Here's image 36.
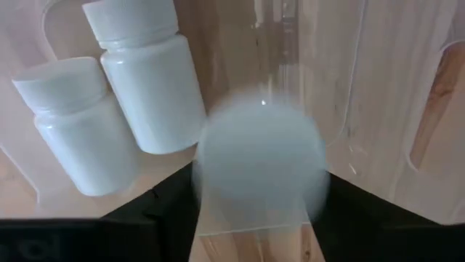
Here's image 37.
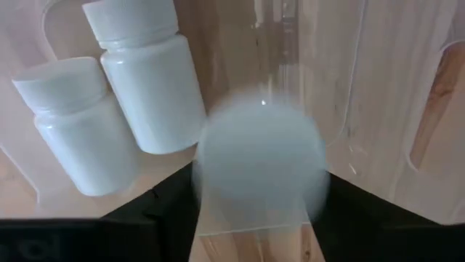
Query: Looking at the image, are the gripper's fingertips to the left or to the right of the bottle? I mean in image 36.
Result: right
